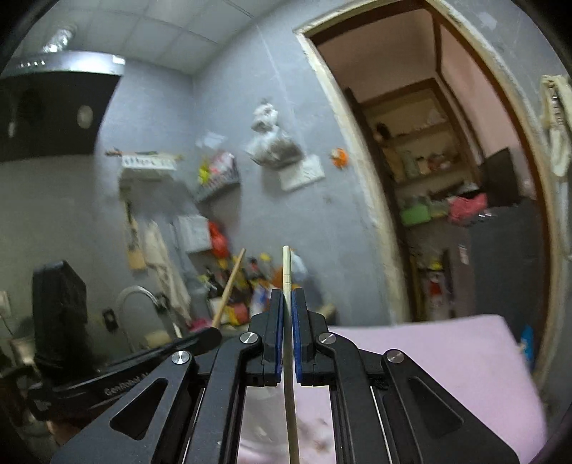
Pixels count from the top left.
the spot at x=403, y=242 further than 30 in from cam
yes

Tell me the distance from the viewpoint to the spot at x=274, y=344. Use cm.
Close to 7.7 cm.

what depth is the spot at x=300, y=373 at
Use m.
Depth: 0.067 m.

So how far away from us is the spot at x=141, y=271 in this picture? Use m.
It's about 0.726 m away.

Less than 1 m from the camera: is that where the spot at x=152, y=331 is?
yes

